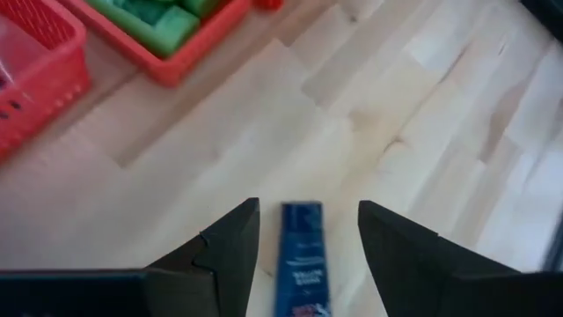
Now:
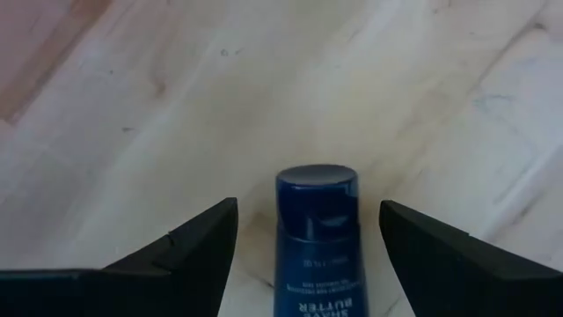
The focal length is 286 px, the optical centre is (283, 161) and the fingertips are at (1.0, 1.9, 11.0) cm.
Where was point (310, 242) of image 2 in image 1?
[301, 234]
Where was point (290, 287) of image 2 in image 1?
[288, 261]
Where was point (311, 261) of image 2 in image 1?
[301, 244]
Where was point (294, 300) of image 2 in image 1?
[289, 270]
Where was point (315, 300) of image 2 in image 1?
[302, 269]
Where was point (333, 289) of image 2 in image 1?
[312, 262]
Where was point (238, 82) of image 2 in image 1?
[258, 155]
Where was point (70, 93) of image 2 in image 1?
[165, 152]
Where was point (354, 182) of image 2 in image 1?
[321, 206]
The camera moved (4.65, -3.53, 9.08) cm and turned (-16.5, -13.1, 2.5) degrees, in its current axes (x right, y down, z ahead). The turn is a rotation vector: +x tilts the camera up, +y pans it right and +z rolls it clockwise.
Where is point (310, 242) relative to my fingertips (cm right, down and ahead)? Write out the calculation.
Same point in image 1: (301, 234)
Lens distortion: small
Without the rotation = (301, 234) rotated by (16.5, 13.1, -2.5) degrees = (369, 149)
Parallax in y = 149 - 242 = -93 px
Pixels from centre = 149 - 161 = -12 px
Depth = (focal length * move down - pixels from centre * move ahead) / parallax = (286 * (-3.53) - (-12) * 9.08) / (-93) = (-1009.58 - (-108.96)) / (-93) = -900.62 / (-93) = 9.7 cm
Right of the camera = (x - centre x) * depth / focal length = (310 - 283) * 9.7 / 286 = 0.9 cm
Down from the camera = (y - centre y) * depth / focal length = (242 - 161) * 9.7 / 286 = 2.7 cm
From the fingertips = (right, down, depth) - fingertips = (0.9, 2.7, 9.7) - (1.0, 1.9, 11.0) = (-0.1, 0.8, -1.3) cm
Between the fingers? yes
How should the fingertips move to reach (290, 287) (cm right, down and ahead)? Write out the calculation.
Same point in image 1: (288, 261)
Lens distortion: small
Without the rotation = (288, 261) rotated by (16.5, 13.1, -2.5) degrees = (356, 175)
Parallax in y = 175 - 287 = -112 px
Pixels from centre = 175 - 161 = 14 px
Depth = (focal length * move down - pixels from centre * move ahead) / parallax = (286 * (-3.53) - 14 * 9.08) / (-112) = (-1009.58 - 127.12) / (-112) = -1136.7 / (-112) = 10.1 cm
Right of the camera = (x - centre x) * depth / focal length = (290 - 283) * 10.1 / 286 = 0.2 cm
Down from the camera = (y - centre y) * depth / focal length = (287 - 161) * 10.1 / 286 = 4.4 cm
From the fingertips = (right, down, depth) - fingertips = (0.2, 4.4, 10.1) - (1.0, 1.9, 11.0) = (-0.8, 2.5, -0.9) cm
Between the fingers? no
